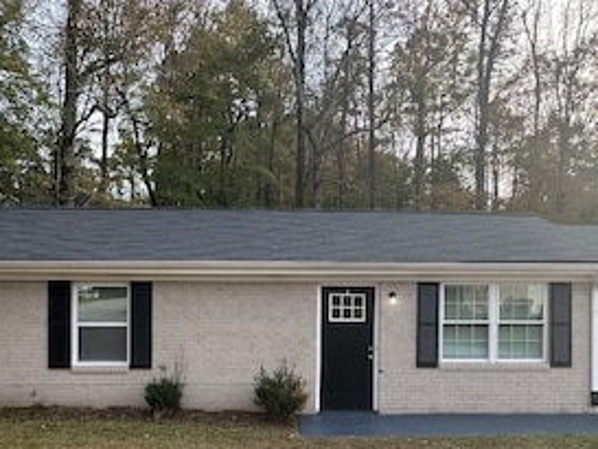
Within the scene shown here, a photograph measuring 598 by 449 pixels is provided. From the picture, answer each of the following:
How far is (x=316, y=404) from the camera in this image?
9.78 m

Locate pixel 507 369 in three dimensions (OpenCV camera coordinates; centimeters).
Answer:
(330, 231, 982)

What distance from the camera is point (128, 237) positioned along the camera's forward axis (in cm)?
1083

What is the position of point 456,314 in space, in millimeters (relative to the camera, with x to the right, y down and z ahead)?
(2520, 1461, 10030)

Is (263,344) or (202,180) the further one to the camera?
(202,180)

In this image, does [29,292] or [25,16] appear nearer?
[29,292]

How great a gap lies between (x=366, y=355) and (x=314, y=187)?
11.1 meters

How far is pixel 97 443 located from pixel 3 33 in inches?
528

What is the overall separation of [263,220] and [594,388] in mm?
6339

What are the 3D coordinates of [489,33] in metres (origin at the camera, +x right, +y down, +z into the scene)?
(6.17, -6.02, 21.29)

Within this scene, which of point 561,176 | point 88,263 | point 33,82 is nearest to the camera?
point 88,263

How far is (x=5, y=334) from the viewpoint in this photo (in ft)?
32.5

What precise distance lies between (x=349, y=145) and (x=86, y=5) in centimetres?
966

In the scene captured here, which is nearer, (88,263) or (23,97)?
(88,263)

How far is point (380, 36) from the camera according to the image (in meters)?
21.2

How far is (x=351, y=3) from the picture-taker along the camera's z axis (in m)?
21.0

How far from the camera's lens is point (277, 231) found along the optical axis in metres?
11.2

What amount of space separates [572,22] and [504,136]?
5.03m

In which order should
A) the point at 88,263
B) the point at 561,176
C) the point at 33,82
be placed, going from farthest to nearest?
the point at 561,176 > the point at 33,82 > the point at 88,263

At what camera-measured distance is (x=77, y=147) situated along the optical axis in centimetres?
1933

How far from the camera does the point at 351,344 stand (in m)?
10.0

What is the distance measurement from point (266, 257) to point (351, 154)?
14.3m

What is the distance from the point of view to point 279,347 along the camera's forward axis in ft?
32.5
